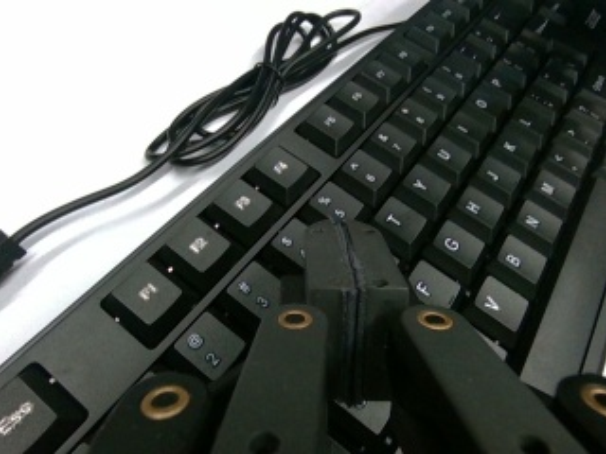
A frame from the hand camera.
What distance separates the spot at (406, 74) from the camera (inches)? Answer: about 6.9 inches
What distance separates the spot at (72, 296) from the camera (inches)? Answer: about 5.0 inches
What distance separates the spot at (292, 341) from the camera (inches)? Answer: about 2.5 inches
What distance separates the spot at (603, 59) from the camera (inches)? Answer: about 8.1 inches
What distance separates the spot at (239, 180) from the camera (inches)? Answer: about 5.1 inches
